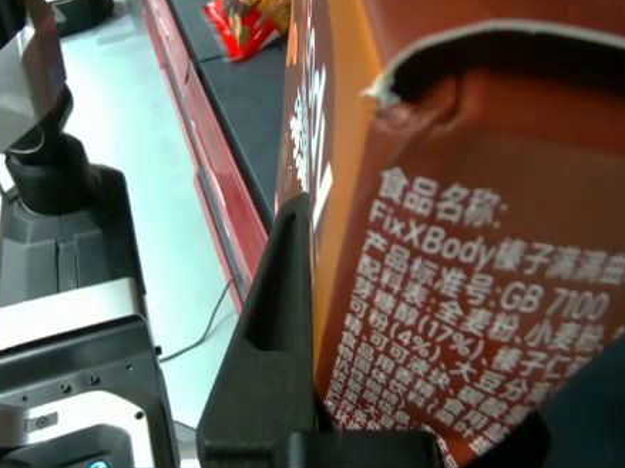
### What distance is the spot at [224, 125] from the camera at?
455 mm

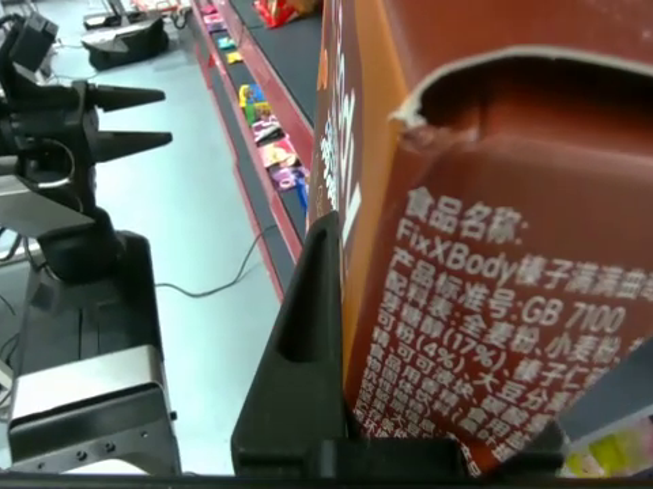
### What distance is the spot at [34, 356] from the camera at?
479 mm

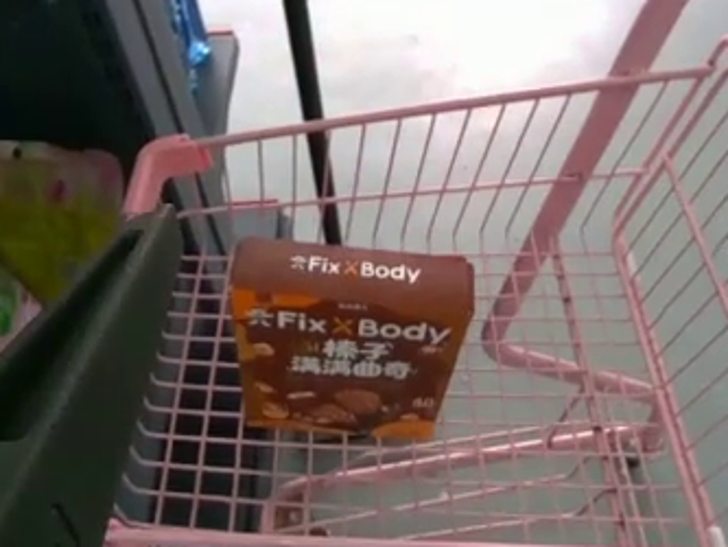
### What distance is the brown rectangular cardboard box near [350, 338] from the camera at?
418 mm

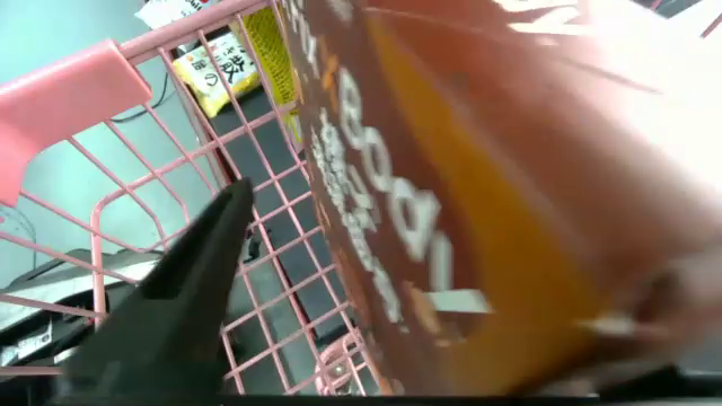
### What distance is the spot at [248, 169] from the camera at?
403 mm

